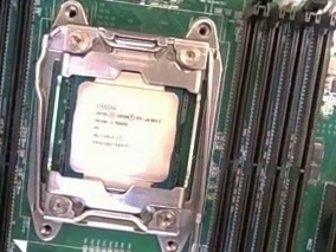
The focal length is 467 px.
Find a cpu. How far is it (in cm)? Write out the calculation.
Location: (123, 130)
Edges: (71, 131), (175, 140)
Size in pixels = sqrt((175 - 71)^2 + (140 - 131)^2) = 104 px
Actual size ≈ 4.3 cm
Depth = focal length * actual size / size in pixels = 467 * 4.3 / 104 = 19.3 cm
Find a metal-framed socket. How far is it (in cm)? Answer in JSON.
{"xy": [60, 60], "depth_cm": 19.3}
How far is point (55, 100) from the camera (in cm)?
19.5
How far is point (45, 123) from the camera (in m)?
0.197
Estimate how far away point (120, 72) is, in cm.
19.2
